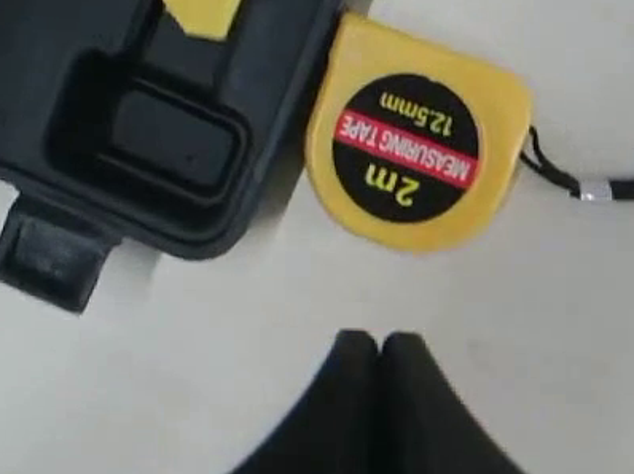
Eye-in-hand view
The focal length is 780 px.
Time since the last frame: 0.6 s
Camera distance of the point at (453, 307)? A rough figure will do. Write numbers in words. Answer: Twenty-four centimetres
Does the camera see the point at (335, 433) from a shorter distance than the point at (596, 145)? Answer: Yes
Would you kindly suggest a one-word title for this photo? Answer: Tools
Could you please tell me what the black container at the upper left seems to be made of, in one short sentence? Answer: It seems to be made of plastic.
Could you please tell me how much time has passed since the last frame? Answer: 0.6 s
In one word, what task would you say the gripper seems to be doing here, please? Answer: Reaching
